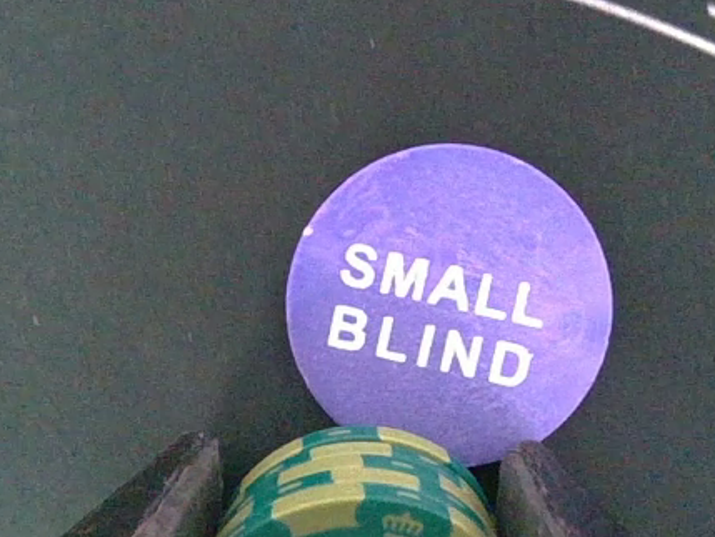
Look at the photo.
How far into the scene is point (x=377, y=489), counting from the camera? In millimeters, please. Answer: ~76 mm
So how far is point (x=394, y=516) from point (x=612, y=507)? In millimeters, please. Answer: ~41 mm
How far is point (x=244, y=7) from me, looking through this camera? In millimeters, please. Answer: ~99 mm
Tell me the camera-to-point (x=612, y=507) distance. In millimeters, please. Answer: ~97 mm
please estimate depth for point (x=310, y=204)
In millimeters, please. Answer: ~99 mm
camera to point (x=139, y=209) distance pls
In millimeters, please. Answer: ~100 mm
